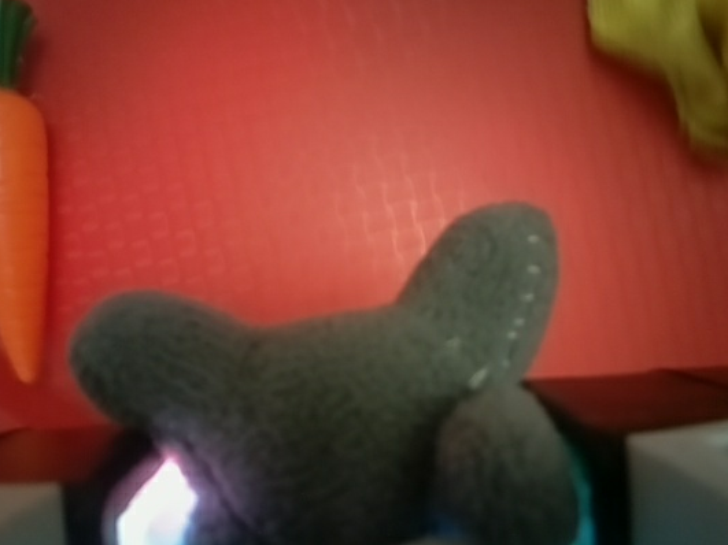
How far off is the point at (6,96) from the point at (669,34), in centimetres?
22.6
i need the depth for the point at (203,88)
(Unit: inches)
6.2
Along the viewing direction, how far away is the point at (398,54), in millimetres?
162
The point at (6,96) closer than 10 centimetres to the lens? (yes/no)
No
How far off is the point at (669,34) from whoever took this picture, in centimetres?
14.6
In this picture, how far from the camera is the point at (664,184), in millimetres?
164
